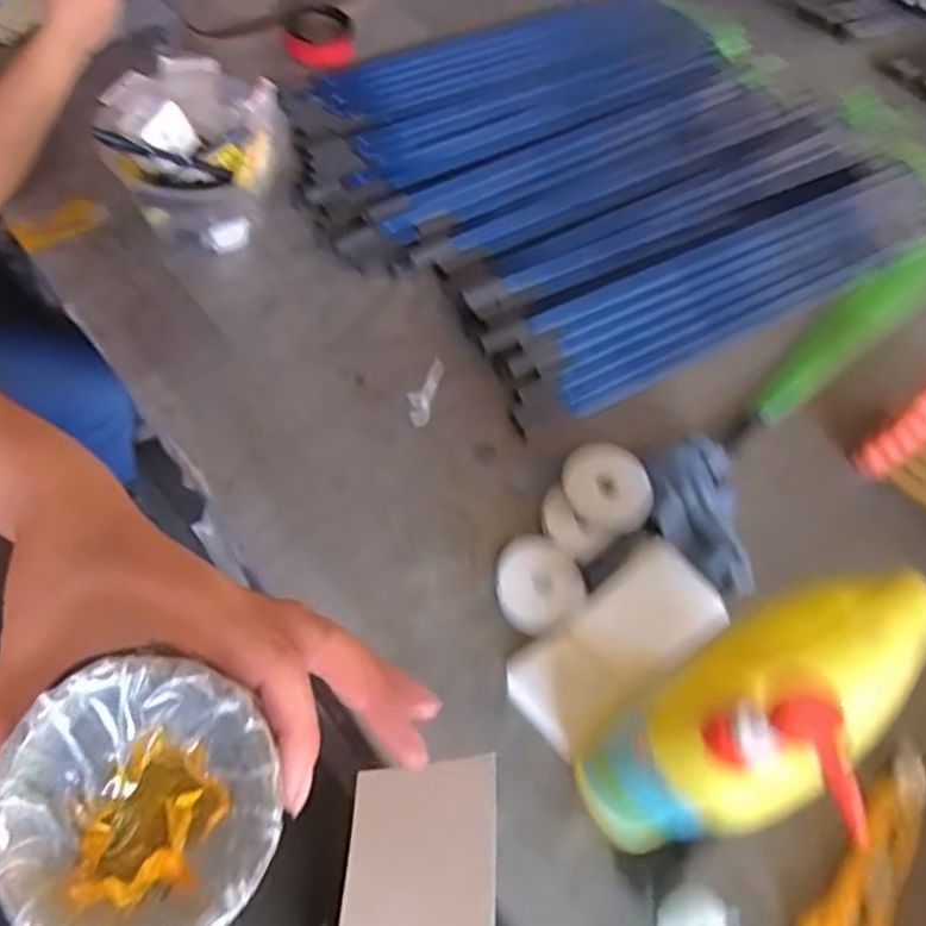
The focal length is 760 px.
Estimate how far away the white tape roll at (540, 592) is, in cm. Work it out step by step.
Opposite edges: (504, 546), (562, 618)
Actual span ~ 7.0 cm
Span in pixels = sqrt((562 - 504)**2 + (618 - 546)**2) = 92 px
Depth = focal length * actual span / span in pixels = 760 * 7.0 / 92 = 57.8 cm
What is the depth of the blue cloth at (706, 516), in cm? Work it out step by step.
Opposite edges: (695, 434), (727, 598)
Actual span ~ 13.2 cm
Span in pixels = sqrt((727 - 695)**2 + (598 - 434)**2) = 167 px
Depth = focal length * actual span / span in pixels = 760 * 13.2 / 167 = 60.1 cm
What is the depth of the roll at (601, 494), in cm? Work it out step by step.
Opposite edges: (561, 488), (652, 488)
Actual span ~ 7.3 cm
Span in pixels = 652 - 561 = 91 px
Depth = focal length * actual span / span in pixels = 760 * 7.3 / 91 = 61.0 cm
